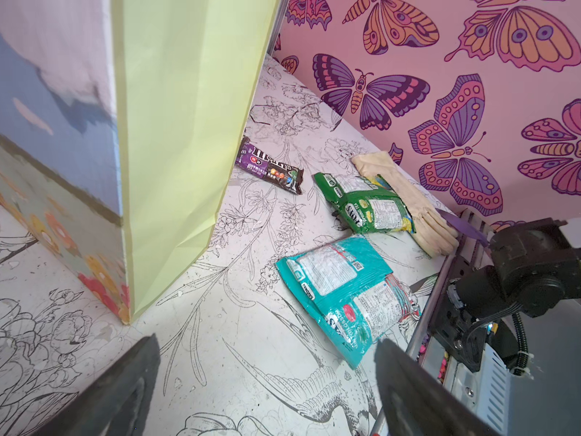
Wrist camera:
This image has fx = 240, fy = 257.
Input: i need the depth for pixel (310, 184)
Output: It's about 45.0 centimeters away.
Input: Which sits in front relative to the camera, pixel (57, 97) or pixel (377, 337)?
Output: Pixel (57, 97) is nearer the lens.
Input: Range to pixel (474, 335)?
Output: About 37.3 centimeters.
Input: quick check: pixel (186, 281) or pixel (52, 229) closer to cam?
Output: Pixel (52, 229), by the look of it.
Input: How far are pixel (186, 281) and pixel (52, 229) from each other?
Output: That's roughly 12.4 centimeters.
Input: Report the depth value at pixel (240, 407).
Output: That's 21.8 centimeters.
